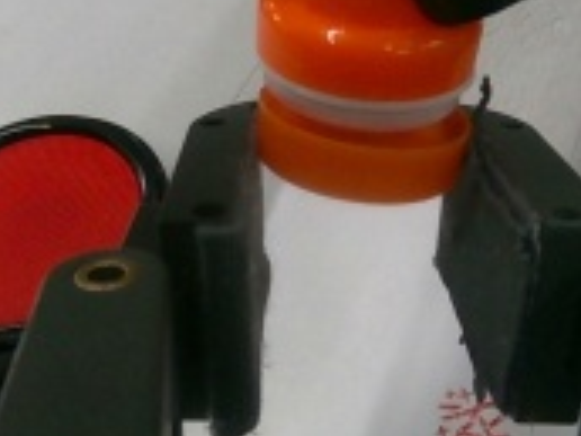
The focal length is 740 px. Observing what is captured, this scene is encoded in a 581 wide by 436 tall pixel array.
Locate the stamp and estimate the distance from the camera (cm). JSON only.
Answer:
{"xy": [366, 86], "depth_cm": 8.1}

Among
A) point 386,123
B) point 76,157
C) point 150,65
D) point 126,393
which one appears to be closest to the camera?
point 126,393

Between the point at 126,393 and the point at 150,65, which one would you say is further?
the point at 150,65

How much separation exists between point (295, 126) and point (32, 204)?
0.386 ft

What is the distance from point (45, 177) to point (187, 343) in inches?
4.91

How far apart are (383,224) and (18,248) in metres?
0.088

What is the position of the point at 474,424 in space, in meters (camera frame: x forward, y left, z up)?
(0.150, -0.038, -0.043)

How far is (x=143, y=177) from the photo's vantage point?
0.182m

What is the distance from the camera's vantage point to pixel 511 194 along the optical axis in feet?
0.269

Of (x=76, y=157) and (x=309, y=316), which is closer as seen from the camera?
(x=309, y=316)

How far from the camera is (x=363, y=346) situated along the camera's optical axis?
16.2cm

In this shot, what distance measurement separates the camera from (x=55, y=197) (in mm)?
184

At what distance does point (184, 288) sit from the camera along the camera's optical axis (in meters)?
0.075

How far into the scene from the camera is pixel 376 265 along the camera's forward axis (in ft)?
0.569

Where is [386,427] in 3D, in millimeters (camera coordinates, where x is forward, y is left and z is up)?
(152, -20, -44)

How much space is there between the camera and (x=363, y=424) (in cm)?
15.3

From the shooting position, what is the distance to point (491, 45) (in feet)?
0.689

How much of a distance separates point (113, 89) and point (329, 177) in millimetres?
148
